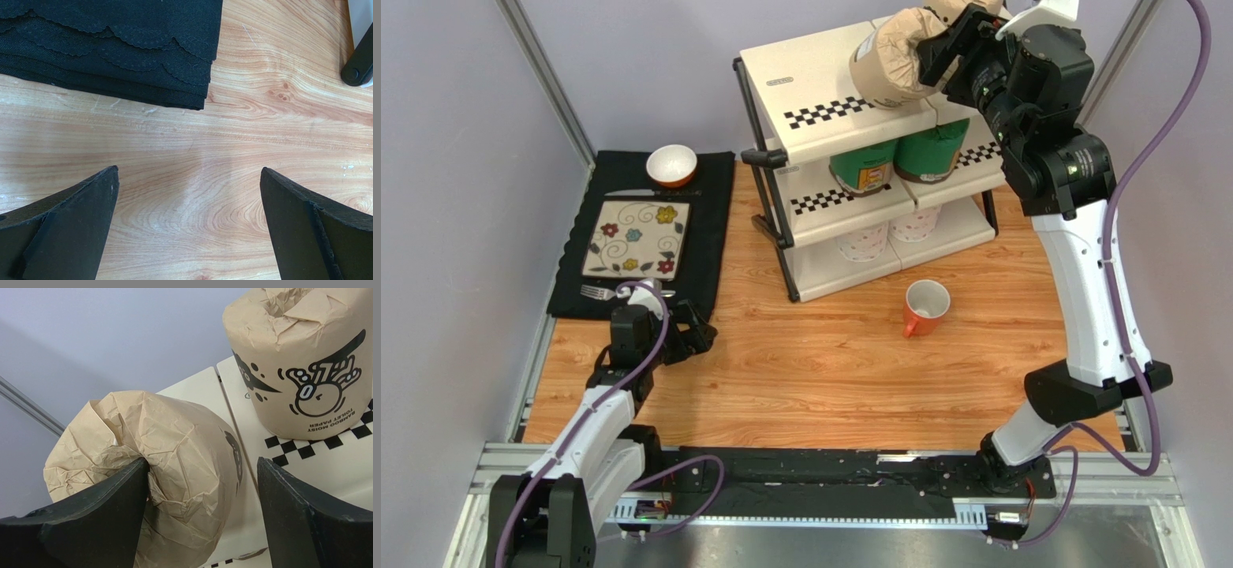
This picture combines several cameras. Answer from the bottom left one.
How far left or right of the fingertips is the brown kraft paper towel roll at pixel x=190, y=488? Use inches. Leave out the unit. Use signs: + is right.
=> -0.2
